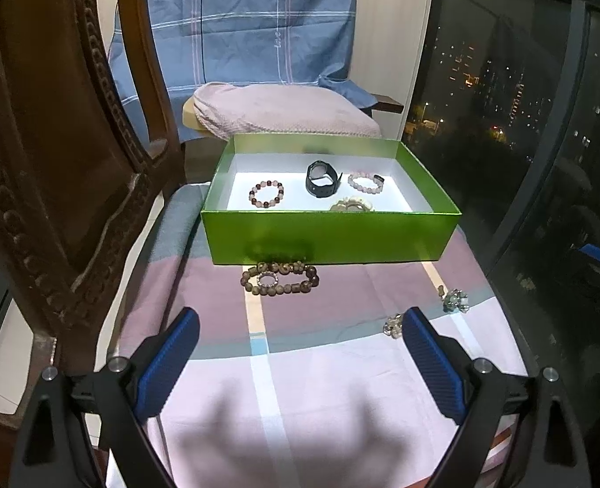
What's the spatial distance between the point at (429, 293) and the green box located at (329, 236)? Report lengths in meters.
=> 0.130 meters
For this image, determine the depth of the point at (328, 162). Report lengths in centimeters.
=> 42.0 centimeters
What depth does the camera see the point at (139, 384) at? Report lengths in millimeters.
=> 62 millimeters
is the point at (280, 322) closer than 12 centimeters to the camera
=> no
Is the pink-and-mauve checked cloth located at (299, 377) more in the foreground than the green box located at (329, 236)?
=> yes
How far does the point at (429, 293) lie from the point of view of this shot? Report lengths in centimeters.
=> 27.1 centimeters
